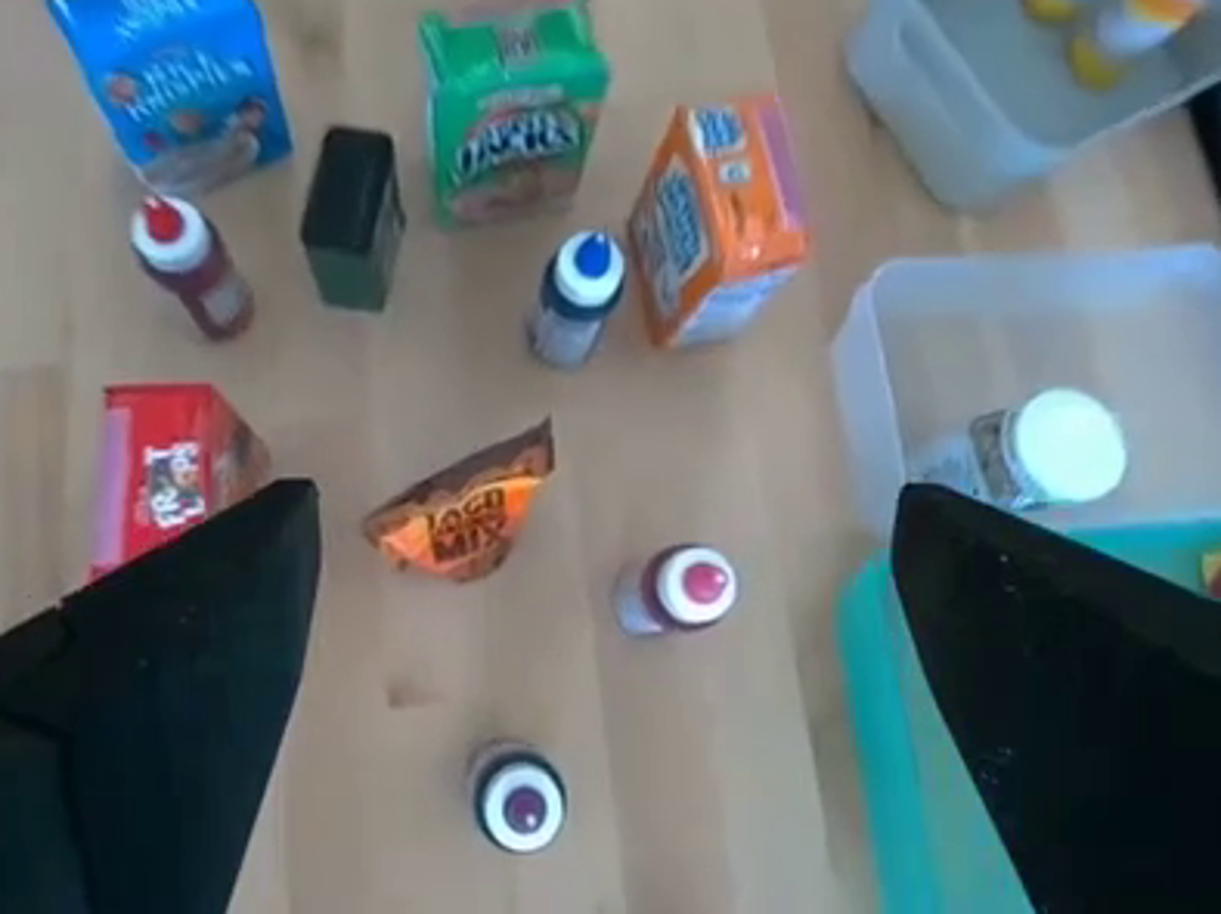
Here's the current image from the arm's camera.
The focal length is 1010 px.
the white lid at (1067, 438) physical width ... 45 millimeters
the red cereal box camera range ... 347 millimeters
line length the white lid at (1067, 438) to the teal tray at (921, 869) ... 184 millimeters
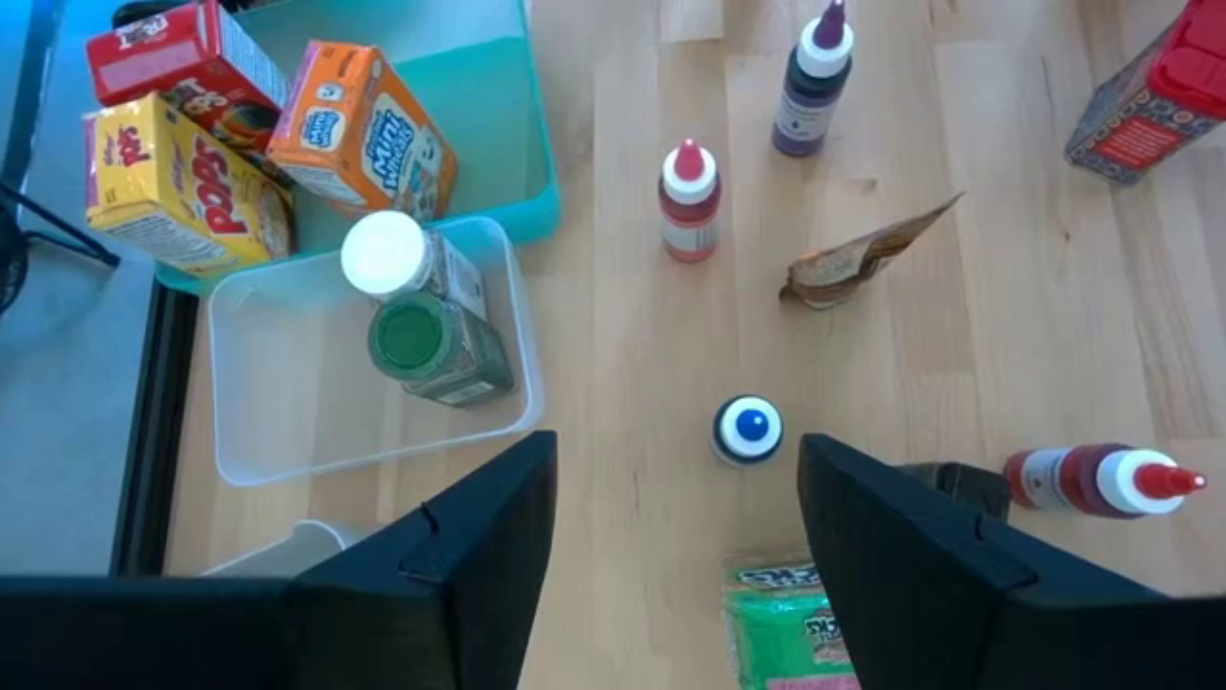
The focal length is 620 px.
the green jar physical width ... 51 millimeters
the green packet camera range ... 243 millimeters
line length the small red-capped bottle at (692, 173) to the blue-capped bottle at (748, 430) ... 131 millimeters
